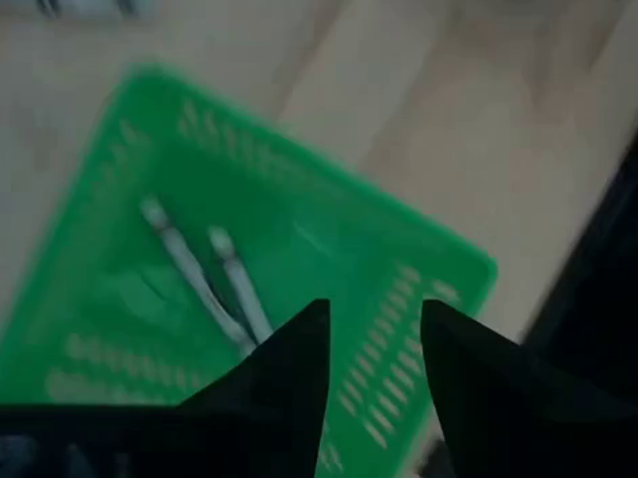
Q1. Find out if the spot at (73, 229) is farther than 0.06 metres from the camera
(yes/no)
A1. Yes.

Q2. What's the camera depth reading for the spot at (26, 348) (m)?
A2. ~0.138 metres.

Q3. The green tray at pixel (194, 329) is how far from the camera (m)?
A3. ~0.195 metres.

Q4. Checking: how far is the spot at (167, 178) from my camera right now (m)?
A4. ~0.181 metres.

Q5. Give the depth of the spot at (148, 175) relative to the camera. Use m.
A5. ~0.177 metres.

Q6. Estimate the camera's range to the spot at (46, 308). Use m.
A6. ~0.144 metres.

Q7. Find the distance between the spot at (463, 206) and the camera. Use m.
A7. ~0.234 metres.

